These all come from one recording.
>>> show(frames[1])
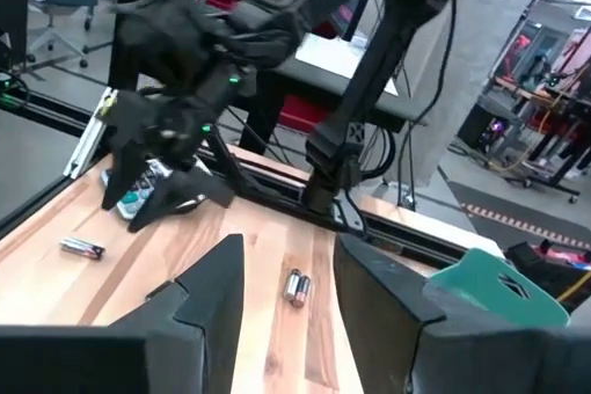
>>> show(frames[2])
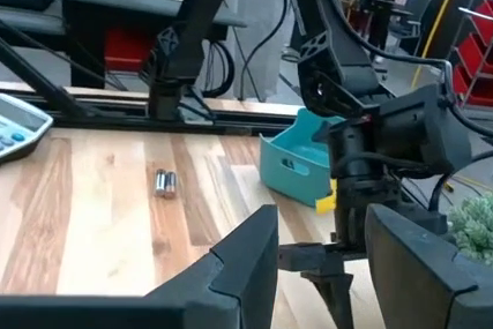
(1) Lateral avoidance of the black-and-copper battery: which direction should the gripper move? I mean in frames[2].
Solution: right
